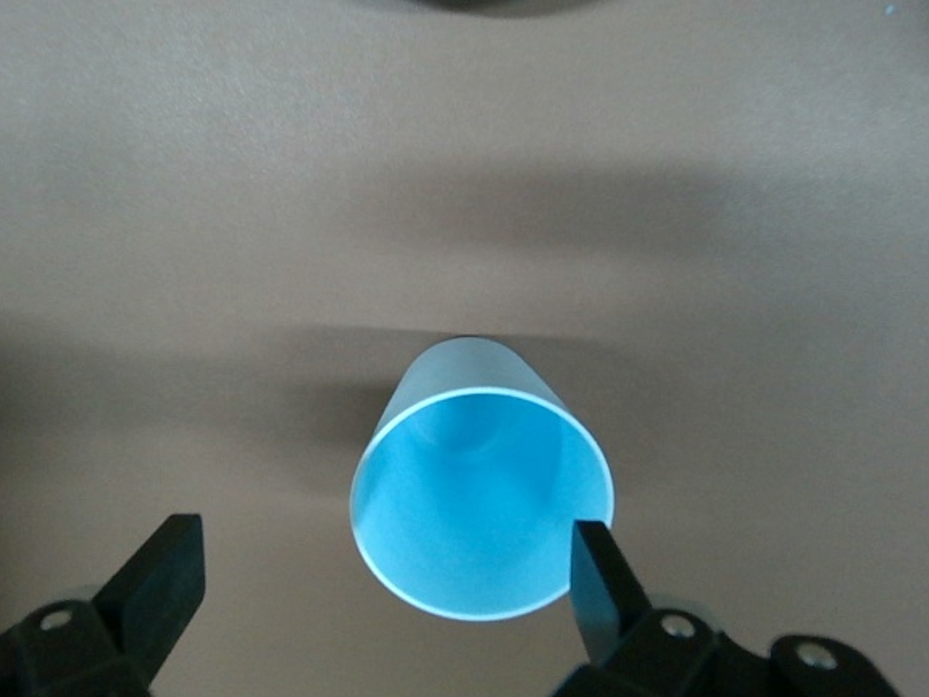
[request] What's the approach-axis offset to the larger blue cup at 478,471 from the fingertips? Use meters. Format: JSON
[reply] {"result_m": 0.090}
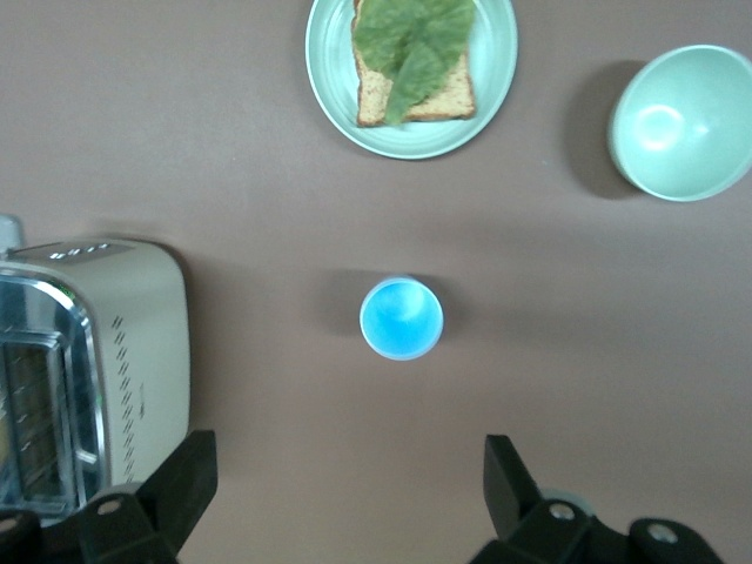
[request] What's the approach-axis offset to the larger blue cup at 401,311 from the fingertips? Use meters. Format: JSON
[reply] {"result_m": 0.339}
